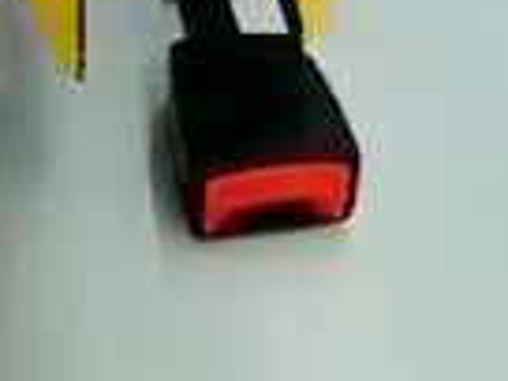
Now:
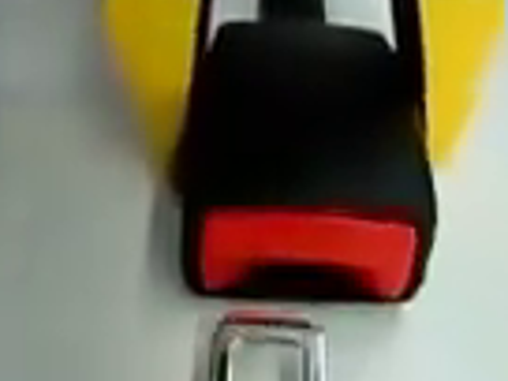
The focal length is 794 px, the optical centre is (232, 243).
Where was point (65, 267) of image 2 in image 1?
[84, 222]
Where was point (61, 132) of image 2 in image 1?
[62, 129]
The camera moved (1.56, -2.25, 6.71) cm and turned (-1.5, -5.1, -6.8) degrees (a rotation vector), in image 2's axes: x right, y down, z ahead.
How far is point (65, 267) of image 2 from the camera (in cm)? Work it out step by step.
In image 1: (84, 222)
Lens distortion: small
With the camera's turn undone = (84, 222) rotated by (1.5, 5.1, 6.8) degrees = (161, 189)
Disparity in x = 161 - 65 = 96 px
Pixels from centre = 161 - 232 = -71 px
Depth = (focal length × move right - pixels from centre × move ahead) / disparity = (794 × 1.56 - (-71) × 6.71) / 96 = (1238.64 - (-476.41)) / 96 = 1715.05 / 96 = 17.9 cm
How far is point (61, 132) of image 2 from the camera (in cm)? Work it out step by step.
In image 1: (62, 129)
Lens distortion: small
With the camera's turn undone = (62, 129) rotated by (1.5, 5.1, 6.8) degrees = (150, 94)
Disparity in x = 150 - 61 = 89 px
Pixels from centre = 150 - 232 = -82 px
Depth = (focal length × move right - pixels from centre × move ahead) / disparity = (794 × 1.56 - (-82) × 6.71) / 89 = (1238.64 - (-550.22)) / 89 = 1788.86 / 89 = 20.1 cm
